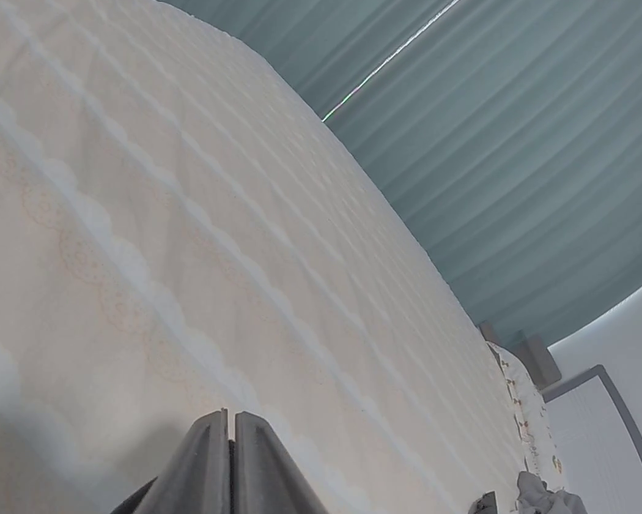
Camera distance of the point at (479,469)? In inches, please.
17.0 inches or so.
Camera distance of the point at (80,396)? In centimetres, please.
Maybe 8.5 centimetres.
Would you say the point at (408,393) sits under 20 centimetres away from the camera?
Nope.
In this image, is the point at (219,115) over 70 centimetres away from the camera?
Nope.
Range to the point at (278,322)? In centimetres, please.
I'd estimate 21.1 centimetres.
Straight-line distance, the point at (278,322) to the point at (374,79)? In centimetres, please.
Roughly 139.7 centimetres in a straight line.
